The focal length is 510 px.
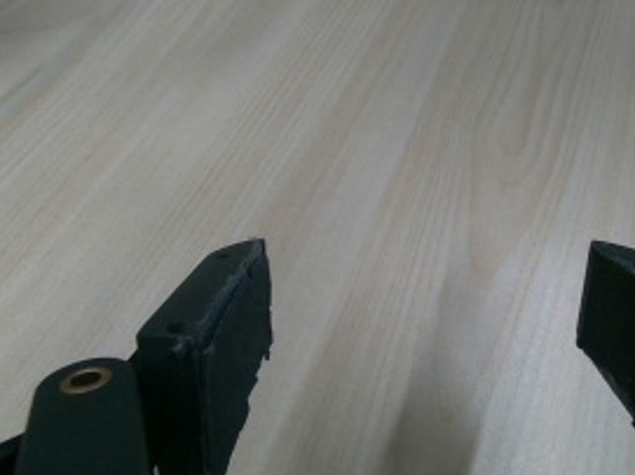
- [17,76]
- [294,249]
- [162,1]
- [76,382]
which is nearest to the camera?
[76,382]

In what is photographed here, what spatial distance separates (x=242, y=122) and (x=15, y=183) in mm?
69

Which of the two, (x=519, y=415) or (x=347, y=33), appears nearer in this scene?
(x=519, y=415)

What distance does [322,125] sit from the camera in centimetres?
17.7

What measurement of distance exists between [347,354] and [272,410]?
24mm

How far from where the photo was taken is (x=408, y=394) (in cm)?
13.1

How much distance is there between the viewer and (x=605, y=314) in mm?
88

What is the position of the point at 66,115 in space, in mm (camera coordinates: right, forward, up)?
(-80, 175, 39)

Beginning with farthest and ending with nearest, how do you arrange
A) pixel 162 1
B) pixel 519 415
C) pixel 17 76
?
pixel 162 1
pixel 17 76
pixel 519 415

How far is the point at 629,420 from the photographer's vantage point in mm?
128

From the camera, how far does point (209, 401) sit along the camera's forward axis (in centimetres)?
6.9

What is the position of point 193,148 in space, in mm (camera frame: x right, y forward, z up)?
(-39, 170, 29)

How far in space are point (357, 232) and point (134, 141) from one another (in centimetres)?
7.7

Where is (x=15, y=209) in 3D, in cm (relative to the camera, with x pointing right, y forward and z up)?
(-8.5, 15.7, 0.8)

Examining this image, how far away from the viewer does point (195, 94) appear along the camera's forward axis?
0.598 feet

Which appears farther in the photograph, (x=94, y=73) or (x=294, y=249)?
(x=94, y=73)

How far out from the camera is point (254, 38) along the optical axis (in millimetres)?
198

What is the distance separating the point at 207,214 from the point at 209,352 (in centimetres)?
9.2

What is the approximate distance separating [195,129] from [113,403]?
0.410 feet

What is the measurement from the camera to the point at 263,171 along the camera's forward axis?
166mm

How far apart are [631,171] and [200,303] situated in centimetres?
16.5

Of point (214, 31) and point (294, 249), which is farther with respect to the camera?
point (214, 31)

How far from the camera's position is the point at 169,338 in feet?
0.222
